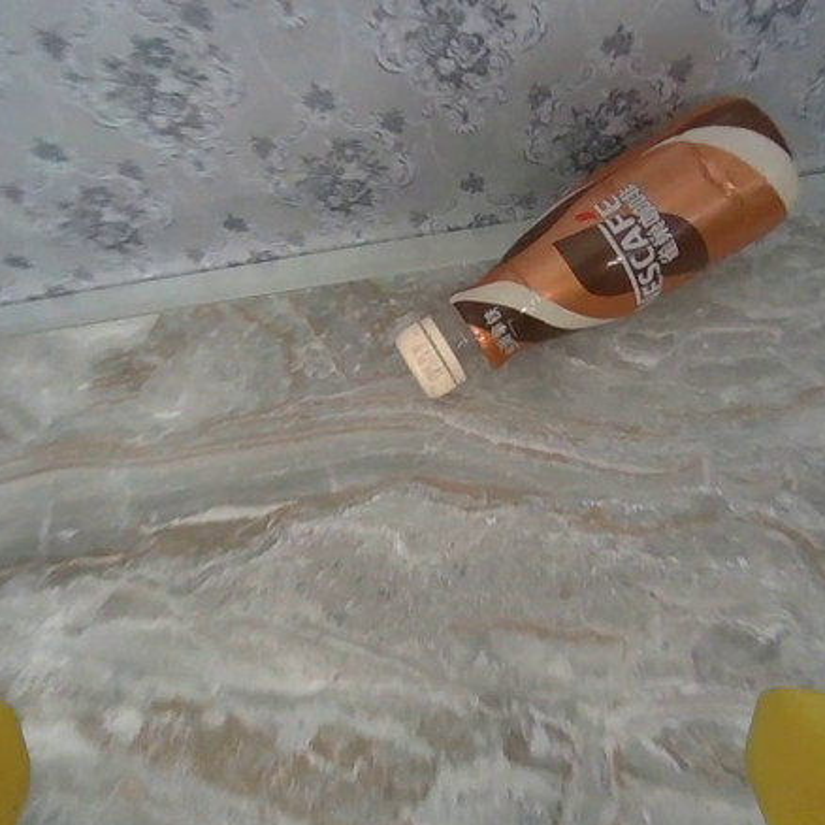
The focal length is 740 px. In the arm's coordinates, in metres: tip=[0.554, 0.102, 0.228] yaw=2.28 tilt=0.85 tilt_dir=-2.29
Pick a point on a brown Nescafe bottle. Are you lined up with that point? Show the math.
Brown Nescafe bottle: at (631, 225)
Going straight down, the gripper lands at: (476, 749)
Offset right in the picture: about 0.074 m
Offset up in the picture: about 0.182 m
Picture right, in the arm's axes = (cos(yaw), sin(yaw)) = (cos(2.28), sin(2.28)) = (-0.651, 0.759)
Picture up, in the arm's axes = (-sin(yaw), cos(yaw)) = (-0.759, -0.651)
Move = offset right * picture right + offset up * picture up = 0.074 * (-0.651, 0.759) + 0.182 * (-0.759, -0.651) = (-0.186, -0.062) m
Goal = tip + move = (0.554, 0.102) + (-0.186, -0.062) = (0.368, 0.040) m
Distance to move = sqrt((-0.186)^2 + (-0.062)^2) = 0.196 m
Lined up (within 0.02 m)? 0.196 >= 0.02, so no
